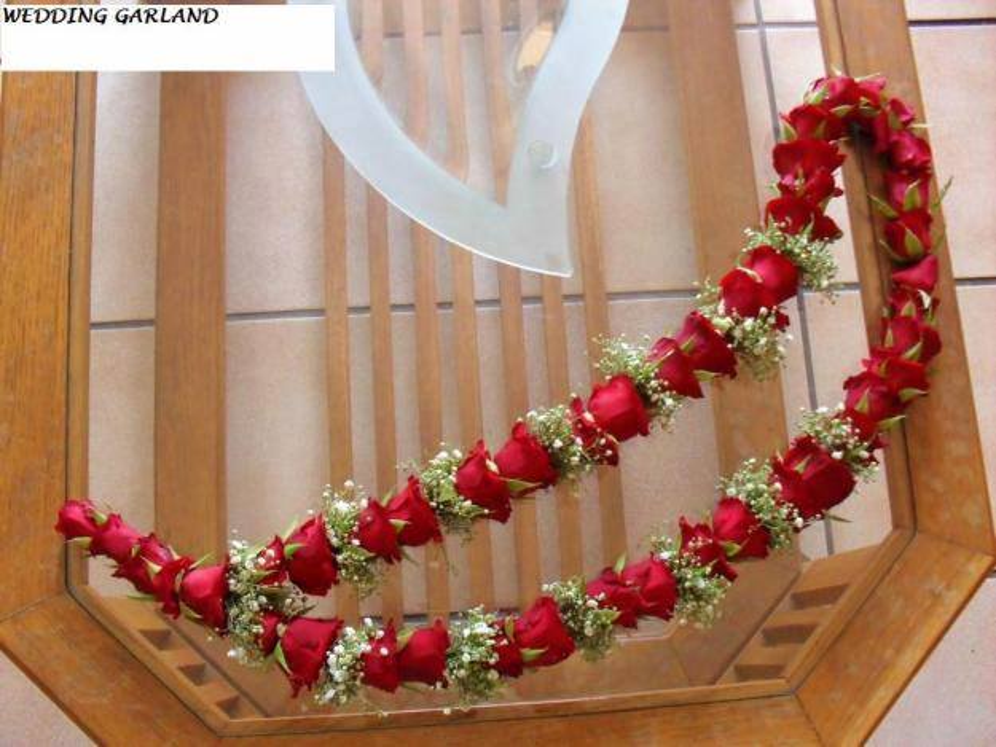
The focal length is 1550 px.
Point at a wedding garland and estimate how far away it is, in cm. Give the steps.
Location: (585, 445)
Edges: (247, 661), (929, 254)
Size in the image = √((929 - 247)² + (661 - 254)²) = 794 px
Actual size ≈ 58.1 cm
Depth = focal length × actual size / size in the image = 1550 × 58.1 / 794 = 113.4 cm
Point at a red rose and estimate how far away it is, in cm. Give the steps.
Location: (811, 478)
Edges: (786, 453), (839, 502)
Size in the image = √((839 - 786)² + (502 - 453)²) = 72 px
Actual size ≈ 5.4 cm
Depth = focal length × actual size / size in the image = 1550 × 5.4 / 72 = 116.2 cm
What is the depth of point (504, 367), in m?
1.229
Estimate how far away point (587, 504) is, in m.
1.195
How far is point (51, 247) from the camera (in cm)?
113.9
